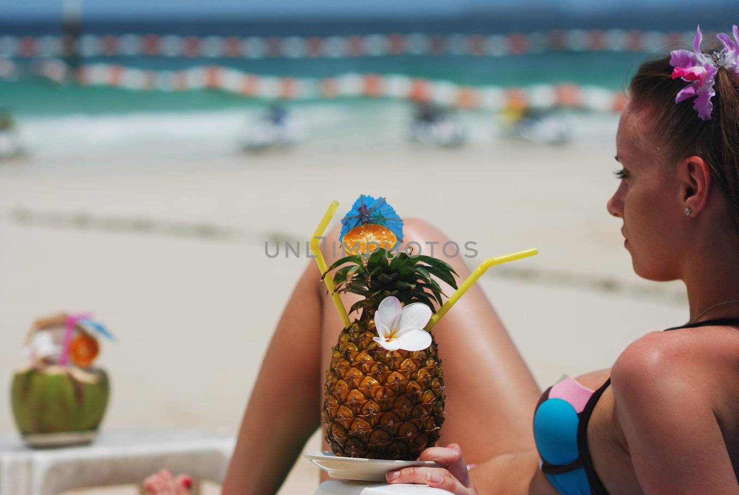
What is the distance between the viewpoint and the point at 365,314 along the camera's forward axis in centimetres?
124

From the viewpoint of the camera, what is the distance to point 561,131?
15.9m

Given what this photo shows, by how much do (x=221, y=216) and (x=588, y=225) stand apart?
4.17 metres

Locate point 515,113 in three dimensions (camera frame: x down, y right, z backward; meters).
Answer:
(-2.70, 2.93, -16.84)

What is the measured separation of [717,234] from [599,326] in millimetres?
4589

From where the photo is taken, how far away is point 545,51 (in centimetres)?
2292

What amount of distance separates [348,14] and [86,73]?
25.6 ft

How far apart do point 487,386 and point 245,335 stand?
167 inches

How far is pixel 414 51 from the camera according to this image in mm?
23109

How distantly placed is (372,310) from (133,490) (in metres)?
2.47

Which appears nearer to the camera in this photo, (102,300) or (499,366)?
(499,366)

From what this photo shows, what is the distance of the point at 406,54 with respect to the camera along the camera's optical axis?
75.2ft

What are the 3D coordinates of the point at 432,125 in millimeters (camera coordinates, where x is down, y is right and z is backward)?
(-2388, 1230, -16469)

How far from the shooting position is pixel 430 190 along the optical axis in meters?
11.2

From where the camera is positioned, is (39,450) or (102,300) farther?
(102,300)

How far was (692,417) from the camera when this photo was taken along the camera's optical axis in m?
1.11

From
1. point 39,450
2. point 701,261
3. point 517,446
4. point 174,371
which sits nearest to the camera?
point 701,261

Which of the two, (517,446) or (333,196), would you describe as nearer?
(517,446)

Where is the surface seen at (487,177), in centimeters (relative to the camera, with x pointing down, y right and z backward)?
(-100, 169, -1203)

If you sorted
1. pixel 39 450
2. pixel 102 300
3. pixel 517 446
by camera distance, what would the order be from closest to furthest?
pixel 517 446 < pixel 39 450 < pixel 102 300

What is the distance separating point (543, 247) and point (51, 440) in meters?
6.32

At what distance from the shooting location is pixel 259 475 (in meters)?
1.88

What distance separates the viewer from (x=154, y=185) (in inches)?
492
